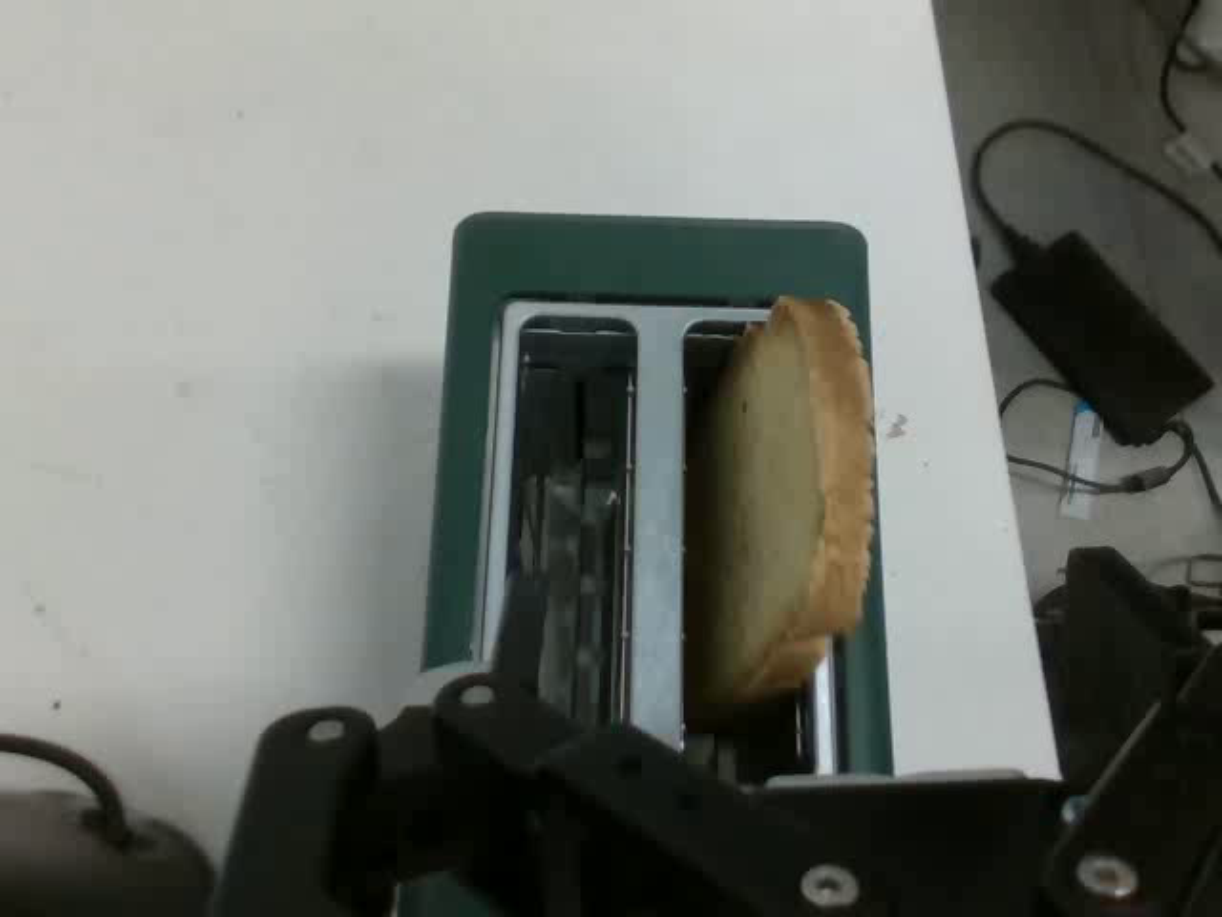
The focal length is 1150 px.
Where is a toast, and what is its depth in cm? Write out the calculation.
Location: (793, 497)
Edges: (779, 298), (779, 694)
Size in the image = 694 - 298 = 396 px
Actual size ~ 10.6 cm
Depth = focal length * actual size / size in the image = 1150 * 10.6 / 396 = 30.8 cm
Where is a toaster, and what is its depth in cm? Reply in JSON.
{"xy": [650, 251], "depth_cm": 34.9}
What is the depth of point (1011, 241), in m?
1.220
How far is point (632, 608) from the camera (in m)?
0.311
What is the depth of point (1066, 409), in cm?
114.3
